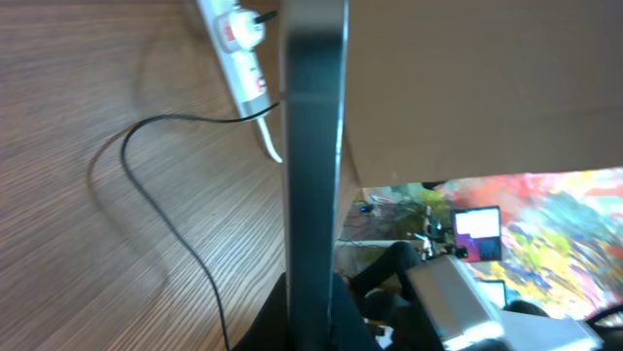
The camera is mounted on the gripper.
Please tell me the depth of pixel (x=412, y=118) as seen from the camera.
=> Around 81.9 centimeters.
What's the depth of pixel (x=154, y=209) in this frame?
=> It's roughly 33.9 centimeters from the lens.
How far away from the viewer does pixel (x=519, y=295) sit?
=> That's 244.6 centimeters.
Camera-wise, pixel (x=91, y=285) or pixel (x=270, y=47), which is closer?
=> The nearer one is pixel (x=91, y=285).
Check the photo: how much farther is pixel (x=502, y=243) than pixel (x=183, y=321)?
=> It's 197.1 centimeters farther away.
what's the real distance pixel (x=91, y=285) to pixel (x=519, y=295)
=> Roughly 295.3 centimeters in a straight line.
